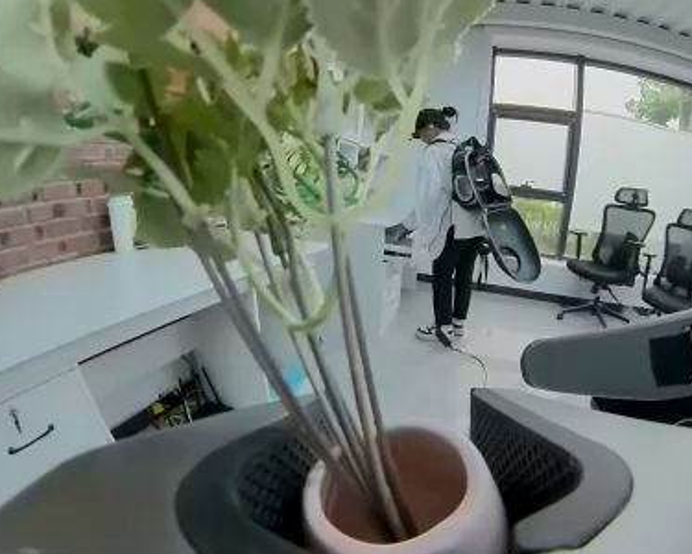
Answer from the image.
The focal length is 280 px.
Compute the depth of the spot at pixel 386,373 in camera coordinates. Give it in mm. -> Roughly 1566mm from the viewpoint.
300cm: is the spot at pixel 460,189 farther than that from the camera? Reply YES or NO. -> NO
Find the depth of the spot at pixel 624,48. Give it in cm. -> I'd say 134.4cm.
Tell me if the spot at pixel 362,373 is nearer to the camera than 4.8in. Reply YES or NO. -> YES
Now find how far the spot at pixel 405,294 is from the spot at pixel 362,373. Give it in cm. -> I get 247.1cm.
